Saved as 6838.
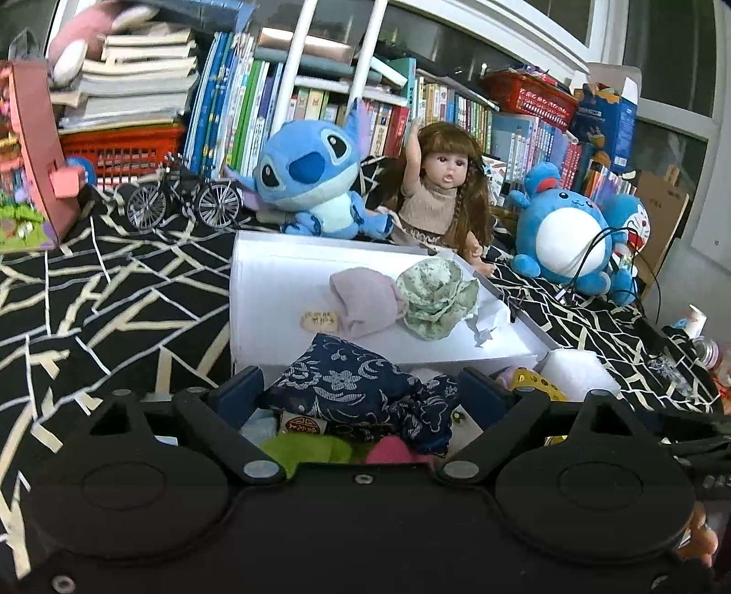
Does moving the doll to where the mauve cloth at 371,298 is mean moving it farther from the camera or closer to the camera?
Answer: Closer
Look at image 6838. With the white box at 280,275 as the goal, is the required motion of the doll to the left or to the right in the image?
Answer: Left
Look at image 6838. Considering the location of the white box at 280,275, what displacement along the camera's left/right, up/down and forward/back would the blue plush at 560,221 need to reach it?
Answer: Left by 436 mm, down by 104 mm and back by 172 mm
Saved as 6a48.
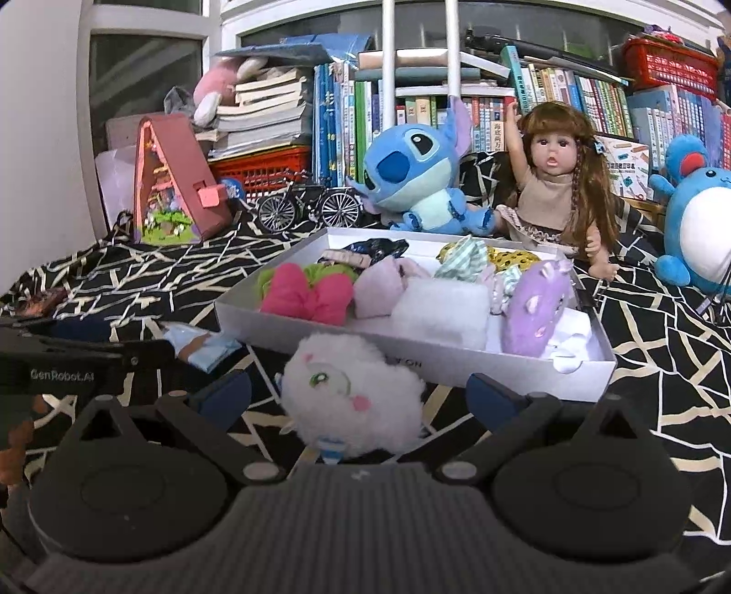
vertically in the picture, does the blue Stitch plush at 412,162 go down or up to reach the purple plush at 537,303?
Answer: Down
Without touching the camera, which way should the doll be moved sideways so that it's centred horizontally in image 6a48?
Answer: Left
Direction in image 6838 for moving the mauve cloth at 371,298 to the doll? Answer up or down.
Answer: Up
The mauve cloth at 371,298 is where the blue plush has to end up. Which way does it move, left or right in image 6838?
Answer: Left
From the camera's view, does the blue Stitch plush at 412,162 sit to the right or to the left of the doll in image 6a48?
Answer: Left
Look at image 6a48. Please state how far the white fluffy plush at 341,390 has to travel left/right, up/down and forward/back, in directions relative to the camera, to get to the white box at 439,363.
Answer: Right by 58 mm, up by 4 mm and forward by 41 mm
